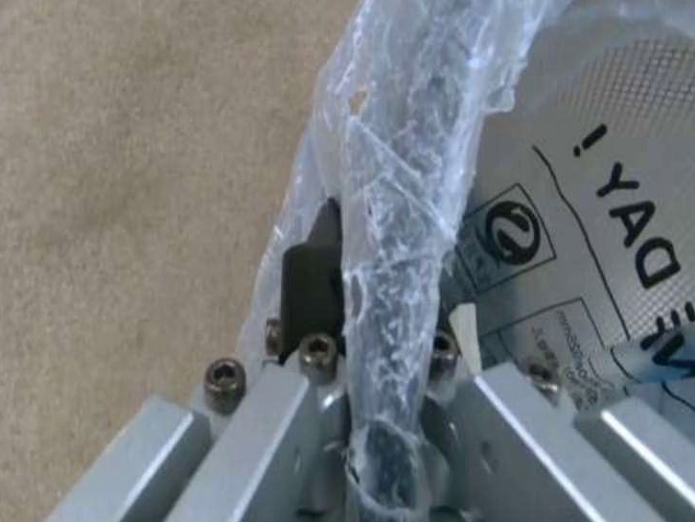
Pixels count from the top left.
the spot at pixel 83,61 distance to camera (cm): 42.5
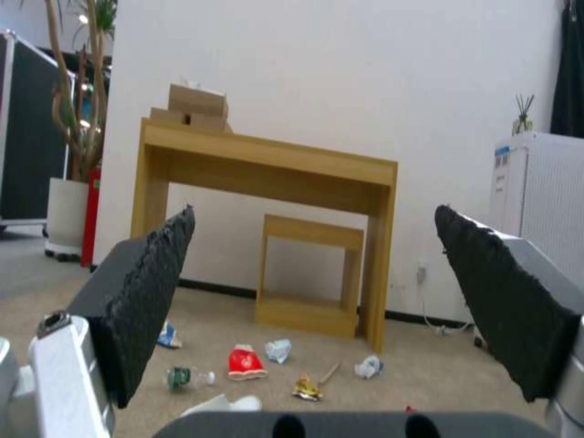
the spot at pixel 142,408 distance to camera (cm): 87.0
